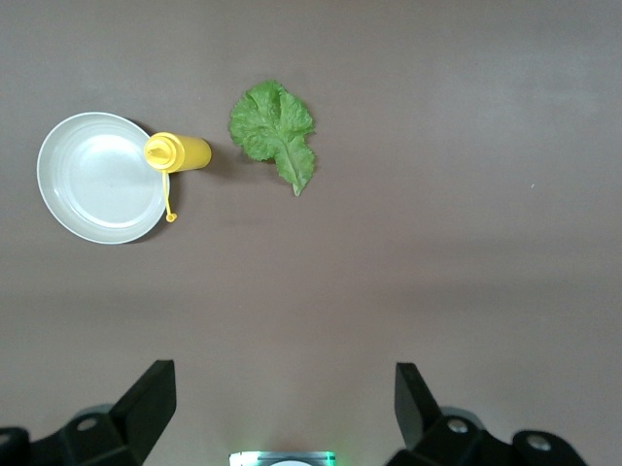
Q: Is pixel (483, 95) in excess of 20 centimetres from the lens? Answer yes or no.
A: Yes.
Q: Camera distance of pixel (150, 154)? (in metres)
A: 0.438 metres.
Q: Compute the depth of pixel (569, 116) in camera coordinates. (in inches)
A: 22.4 inches.
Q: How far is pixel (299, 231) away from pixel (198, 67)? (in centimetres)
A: 29.3 centimetres.
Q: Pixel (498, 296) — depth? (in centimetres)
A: 63.5 centimetres.
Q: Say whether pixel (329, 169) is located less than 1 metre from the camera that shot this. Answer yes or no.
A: Yes.
